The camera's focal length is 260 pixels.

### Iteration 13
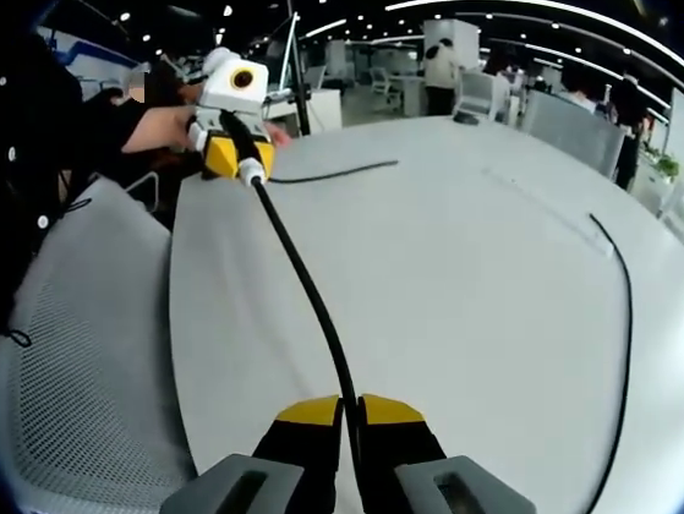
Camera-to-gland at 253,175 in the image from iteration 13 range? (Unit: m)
0.185m

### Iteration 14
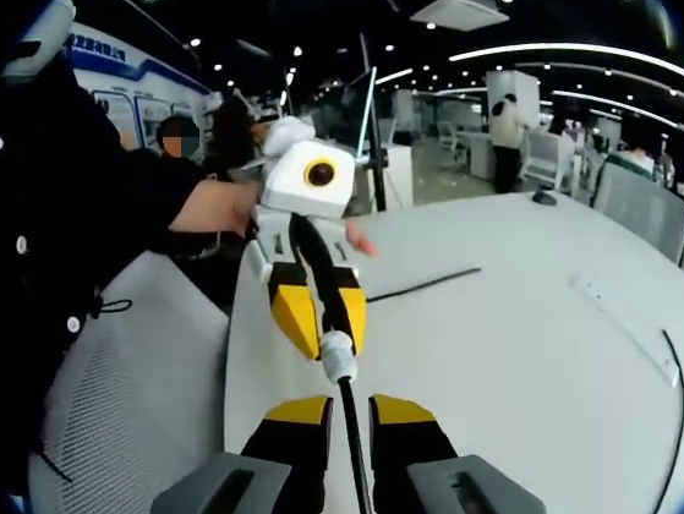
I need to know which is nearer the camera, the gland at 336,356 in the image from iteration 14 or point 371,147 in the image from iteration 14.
The gland at 336,356 in the image from iteration 14
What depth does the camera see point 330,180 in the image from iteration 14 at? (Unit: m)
0.205m
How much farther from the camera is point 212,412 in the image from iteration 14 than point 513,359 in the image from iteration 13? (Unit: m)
0.069m
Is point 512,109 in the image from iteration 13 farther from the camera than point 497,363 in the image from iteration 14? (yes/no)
Yes
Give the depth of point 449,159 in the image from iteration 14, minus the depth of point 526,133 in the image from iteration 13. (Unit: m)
3.351m
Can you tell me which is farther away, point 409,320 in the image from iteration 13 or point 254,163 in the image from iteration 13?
Point 409,320 in the image from iteration 13
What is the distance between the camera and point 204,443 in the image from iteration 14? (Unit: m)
0.203m
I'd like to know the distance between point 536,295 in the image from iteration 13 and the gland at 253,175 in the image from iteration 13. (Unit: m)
0.302m
